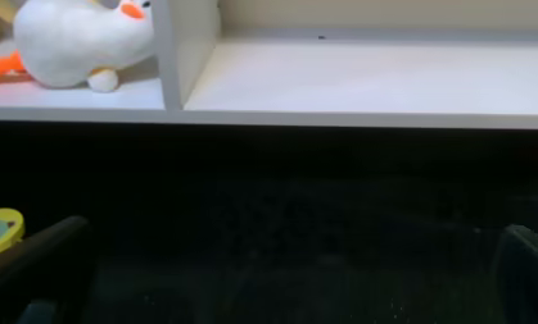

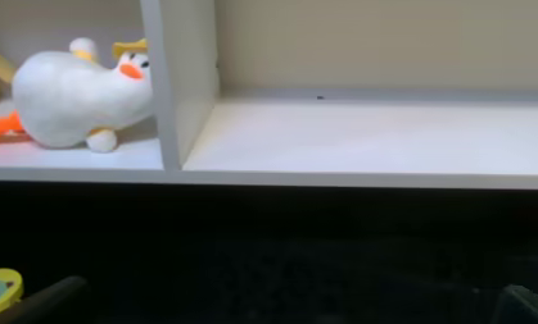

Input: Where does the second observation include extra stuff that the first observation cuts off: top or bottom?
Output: top
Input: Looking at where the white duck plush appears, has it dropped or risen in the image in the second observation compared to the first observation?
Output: dropped
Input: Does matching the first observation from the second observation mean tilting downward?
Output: yes
